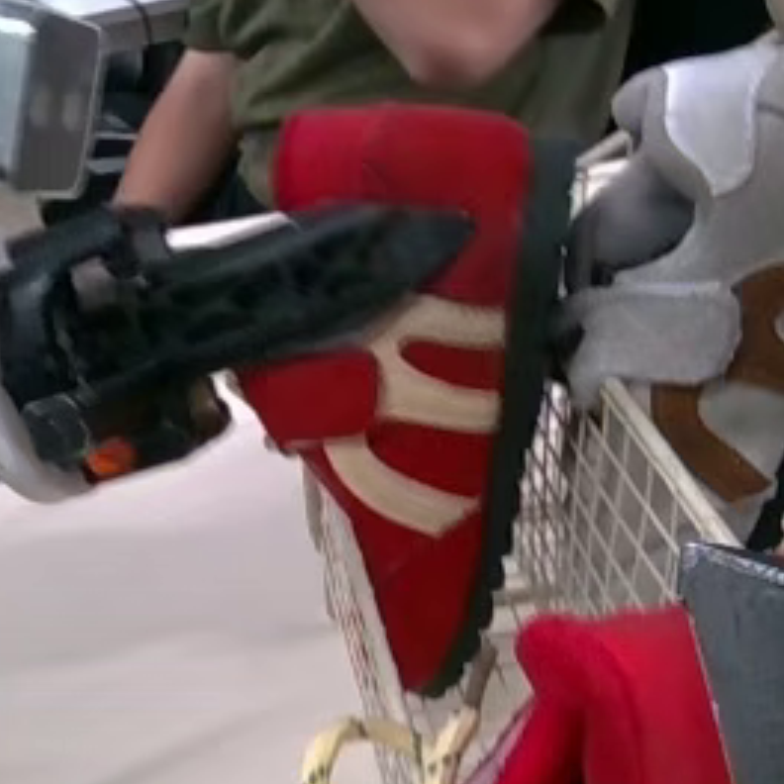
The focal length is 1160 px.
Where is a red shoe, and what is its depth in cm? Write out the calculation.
Pixel: (414, 423)
Edge pixels: (251, 370), (535, 416)
Size in the image = √((535 − 251)² + (416 − 370)²) = 288 px
Physical size ≈ 6.9 cm
Distance from the camera = focal length × physical size / size in the image = 1160 × 6.9 / 288 = 27.8 cm
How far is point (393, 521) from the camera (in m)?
0.292
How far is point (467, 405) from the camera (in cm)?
27.4
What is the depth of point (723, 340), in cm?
25.4
